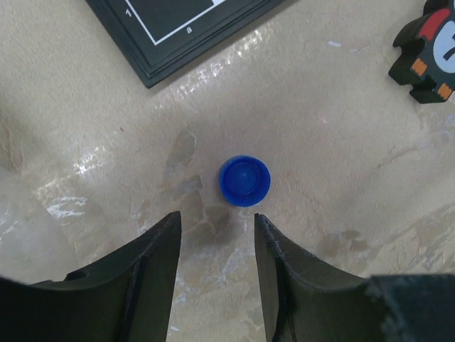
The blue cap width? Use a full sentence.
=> The span of the blue cap from edge to edge is 32 millimetres.
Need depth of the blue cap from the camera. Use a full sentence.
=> The distance from the camera to the blue cap is 172 millimetres.
